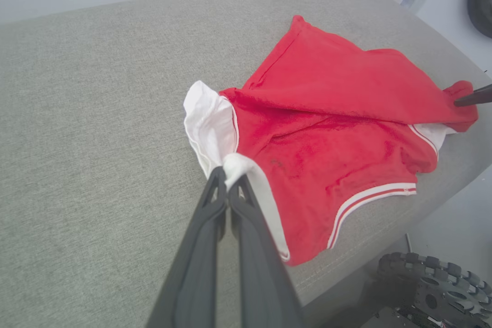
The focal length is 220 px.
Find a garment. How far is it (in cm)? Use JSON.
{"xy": [324, 136], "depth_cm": 26.3}
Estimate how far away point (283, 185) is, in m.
0.229
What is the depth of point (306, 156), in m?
0.250
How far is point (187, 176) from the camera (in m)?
0.223
